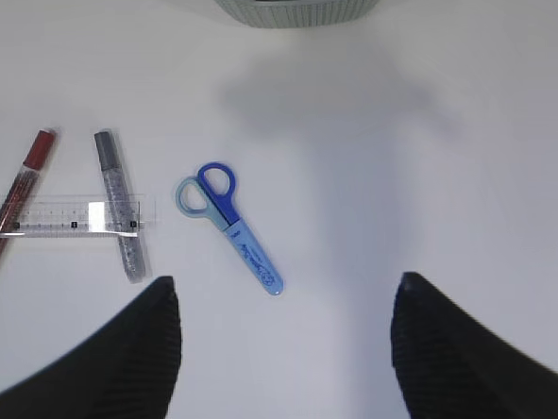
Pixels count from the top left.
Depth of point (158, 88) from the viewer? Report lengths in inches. 16 inches.
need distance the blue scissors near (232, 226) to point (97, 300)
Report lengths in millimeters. 134 millimeters.
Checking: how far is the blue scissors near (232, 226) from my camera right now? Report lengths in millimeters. 385 millimeters.
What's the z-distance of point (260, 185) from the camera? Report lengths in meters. 0.39 meters.
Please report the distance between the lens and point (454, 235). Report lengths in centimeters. 37 centimeters.
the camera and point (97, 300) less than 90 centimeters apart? Yes.
